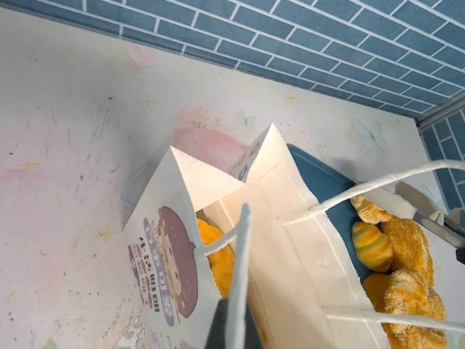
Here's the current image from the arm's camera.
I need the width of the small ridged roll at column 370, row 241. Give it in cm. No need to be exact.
7 cm.
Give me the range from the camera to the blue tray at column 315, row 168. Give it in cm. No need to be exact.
61 cm.
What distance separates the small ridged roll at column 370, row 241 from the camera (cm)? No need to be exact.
52 cm.
